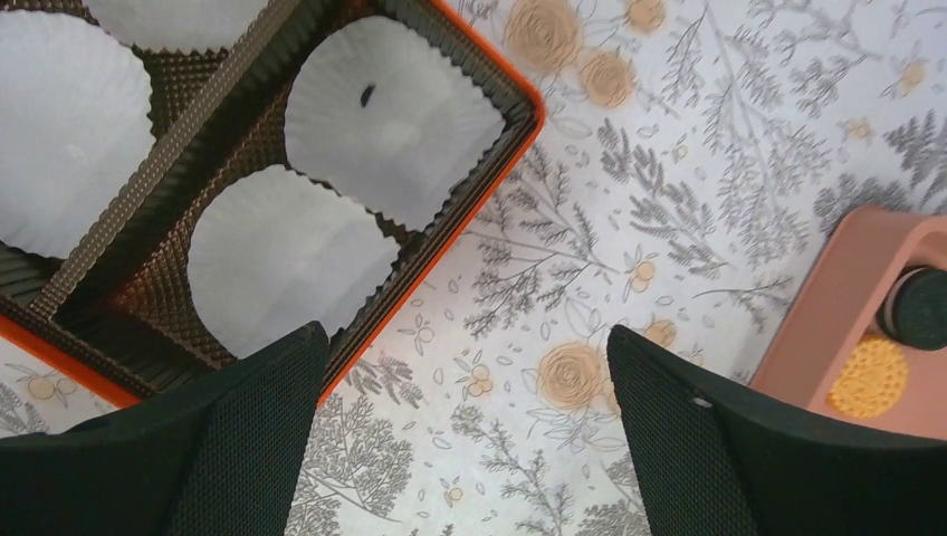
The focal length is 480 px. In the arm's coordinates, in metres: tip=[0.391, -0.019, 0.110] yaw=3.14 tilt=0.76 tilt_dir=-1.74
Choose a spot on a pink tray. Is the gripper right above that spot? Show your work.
Pink tray: pixel (882, 240)
Going straight down, the gripper lands at: (440, 283)
Offset right in the image ~ 0.229 m
Offset up in the image ~ 0.022 m
Image right, in the arm's axes = (cos(yaw), sin(yaw)) = (cos(3.14), sin(3.14)) = (-1.000, 0.002)
Image up, in the arm's axes = (-sin(yaw), cos(yaw)) = (-0.002, -1.000)
Move = offset right * image right + offset up * image up = 0.229 * (-1.000, 0.002) + 0.022 * (-0.002, -1.000) = (-0.229, -0.022) m
Goal = tip + move = (0.391, -0.019) + (-0.229, -0.022) = (0.162, -0.041) m
Length of the move = sqrt((-0.229)**2 + (-0.022)**2) = 0.230 m
Lined up (within 0.02 m)? 0.230 >= 0.02, so no
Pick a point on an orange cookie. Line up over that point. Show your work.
Orange cookie: pixel (869, 385)
Going straight down, the gripper lands at: (440, 283)
Offset right in the image ~ 0.231 m
Offset up in the image ~ -0.057 m
Image right, in the arm's axes = (cos(yaw), sin(yaw)) = (cos(3.14), sin(3.14)) = (-1.000, 0.002)
Image up, in the arm's axes = (-sin(yaw), cos(yaw)) = (-0.002, -1.000)
Move = offset right * image right + offset up * image up = 0.231 * (-1.000, 0.002) + (-0.057) * (-0.002, -1.000) = (-0.231, 0.057) m
Goal = tip + move = (0.391, -0.019) + (-0.231, 0.057) = (0.160, 0.038) m
Length of the move = sqrt((-0.231)**2 + 0.057**2) = 0.238 m
Already lined up (within 0.02 m)? 0.238 >= 0.02, so no
